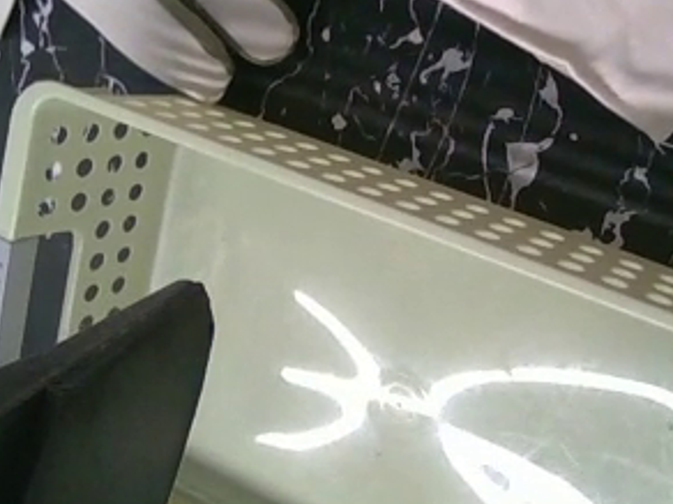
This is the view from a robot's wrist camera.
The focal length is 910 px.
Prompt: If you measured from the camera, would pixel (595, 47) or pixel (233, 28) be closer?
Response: pixel (595, 47)

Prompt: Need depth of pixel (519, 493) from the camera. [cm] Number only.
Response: 37

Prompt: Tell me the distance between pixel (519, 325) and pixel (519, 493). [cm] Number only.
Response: 7

